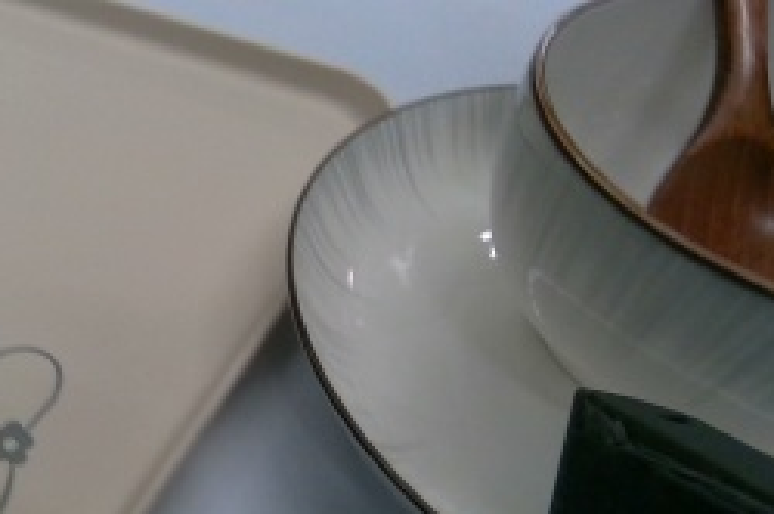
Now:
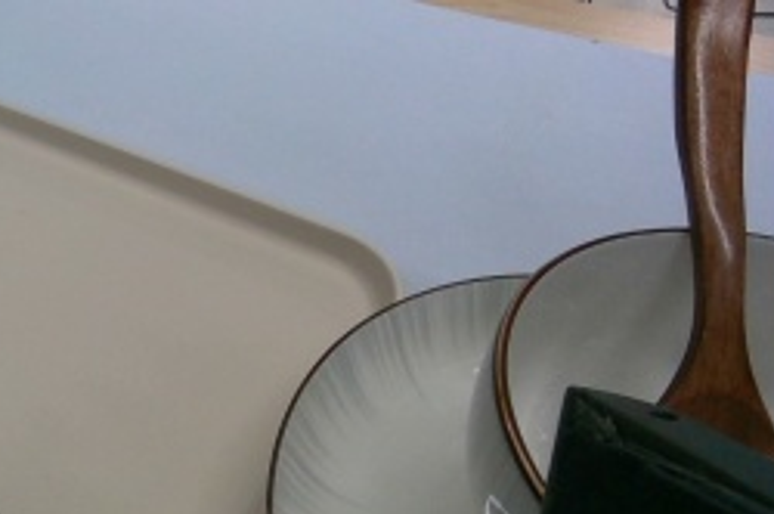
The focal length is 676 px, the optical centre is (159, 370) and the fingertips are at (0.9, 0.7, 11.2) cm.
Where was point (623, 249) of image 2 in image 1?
[635, 3]
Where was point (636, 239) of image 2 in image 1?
out of view
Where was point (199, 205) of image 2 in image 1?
[176, 50]
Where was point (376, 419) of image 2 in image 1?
[383, 228]
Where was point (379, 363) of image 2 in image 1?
[383, 171]
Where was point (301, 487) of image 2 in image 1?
[321, 282]
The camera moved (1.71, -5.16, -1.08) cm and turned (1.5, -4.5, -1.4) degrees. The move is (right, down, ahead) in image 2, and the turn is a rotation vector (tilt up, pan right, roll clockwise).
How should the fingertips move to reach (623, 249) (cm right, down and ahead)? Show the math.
Match in image 1: (635, 3)
Lens distortion: small
Without the rotation = (635, 3) rotated by (-1.5, 4.5, 1.4) degrees = (721, 17)
Parallax in y = 17 - 249 = -232 px
Pixels from centre = 17 - 370 = -353 px
Depth = (focal length · move down - pixels from centre · move ahead) / parallax = (676 · (-5.16) - (-353) · (-1.08)) / (-232) = (-3488.16 - 381.24) / (-232) = -3869.4 / (-232) = 16.7 cm
Right of the camera = (x - centre x) · depth / focal length = (623 - 159) · 16.7 / 676 = 11.5 cm
Down from the camera = (y - centre y) · depth / focal length = (249 - 370) · 16.7 / 676 = -3.0 cm
Offset = (right, down, depth) - fingertips = (11.5, -3.0, 16.7) - (0.9, 0.7, 11.2) = (10.6, -3.7, 5.5) cm
If I closed now, would that point be between the fingertips? no
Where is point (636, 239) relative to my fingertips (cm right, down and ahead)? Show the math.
Match in image 1: out of view, so can't triangulate
Depth by eye ≈ 16.3 cm
Right of the camera = (x - centre x) · depth / focal length = (636 - 159) · 16.3 / 676 = 11.5 cm
Down from the camera = (y - centre y) · depth / focal length = (239 - 370) · 16.3 / 676 = -3.2 cm
Offset = (right, down, depth) - fingertips = (11.5, -3.2, 16.3) - (0.9, 0.7, 11.2) = (10.6, -3.9, 5.1) cm
If I closed now, would that point be between the fingertips? no
